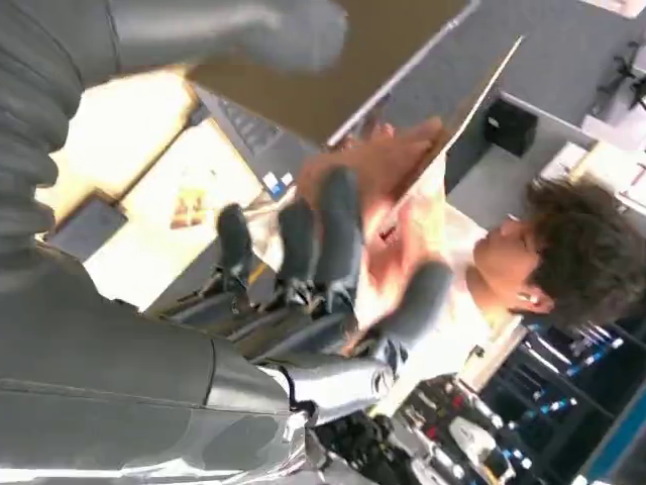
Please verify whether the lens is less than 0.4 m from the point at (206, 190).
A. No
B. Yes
A

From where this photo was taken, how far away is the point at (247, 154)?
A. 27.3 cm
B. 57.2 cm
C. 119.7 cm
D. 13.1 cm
B

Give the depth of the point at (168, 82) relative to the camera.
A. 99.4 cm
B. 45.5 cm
B

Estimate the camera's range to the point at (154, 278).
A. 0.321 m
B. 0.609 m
B

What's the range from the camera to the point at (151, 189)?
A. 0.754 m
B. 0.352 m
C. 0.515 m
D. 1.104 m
C

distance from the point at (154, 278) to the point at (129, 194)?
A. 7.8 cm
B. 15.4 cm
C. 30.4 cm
B

